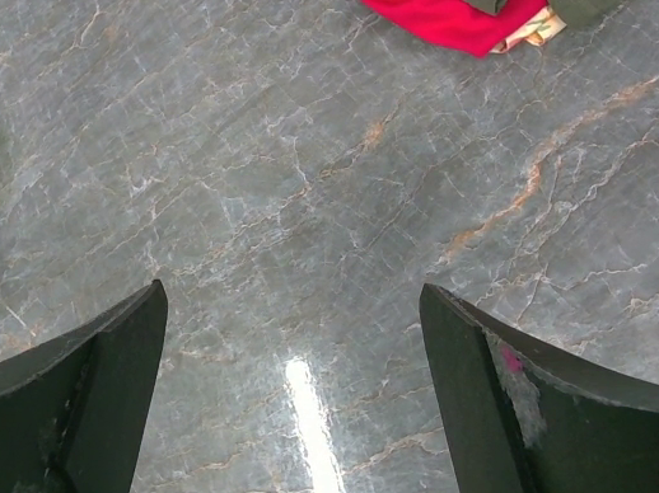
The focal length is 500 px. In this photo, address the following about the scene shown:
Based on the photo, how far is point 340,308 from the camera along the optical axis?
36.1 cm

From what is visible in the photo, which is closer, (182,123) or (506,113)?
(506,113)

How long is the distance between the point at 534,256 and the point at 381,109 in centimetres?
14.8

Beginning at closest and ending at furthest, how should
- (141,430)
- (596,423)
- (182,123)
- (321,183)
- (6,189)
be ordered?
(596,423), (141,430), (321,183), (182,123), (6,189)

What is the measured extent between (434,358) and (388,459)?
22.8 cm

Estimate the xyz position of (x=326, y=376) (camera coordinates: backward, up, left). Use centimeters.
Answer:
(-35.8, -9.3, 0.3)

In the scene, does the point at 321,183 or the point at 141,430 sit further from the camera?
the point at 321,183

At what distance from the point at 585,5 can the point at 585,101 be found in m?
0.058

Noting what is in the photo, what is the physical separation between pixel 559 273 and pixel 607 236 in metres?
0.036

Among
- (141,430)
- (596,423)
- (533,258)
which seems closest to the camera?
(596,423)

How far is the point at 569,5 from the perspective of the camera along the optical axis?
0.310 metres

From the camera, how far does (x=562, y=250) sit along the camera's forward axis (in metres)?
0.323

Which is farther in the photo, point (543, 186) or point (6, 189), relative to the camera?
point (6, 189)

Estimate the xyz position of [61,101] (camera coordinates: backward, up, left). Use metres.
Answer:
(-0.461, 0.142, 0.261)

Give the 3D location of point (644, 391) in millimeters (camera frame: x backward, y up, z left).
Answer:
(-75, -21, -45)

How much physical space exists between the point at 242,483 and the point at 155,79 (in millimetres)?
343

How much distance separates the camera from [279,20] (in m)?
0.401

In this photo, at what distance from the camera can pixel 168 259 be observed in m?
0.406

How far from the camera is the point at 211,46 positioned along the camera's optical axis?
1.370 ft

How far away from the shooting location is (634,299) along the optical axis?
0.310m

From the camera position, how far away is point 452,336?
0.123 m

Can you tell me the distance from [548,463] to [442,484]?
0.922 ft

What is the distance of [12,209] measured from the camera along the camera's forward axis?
0.464 m
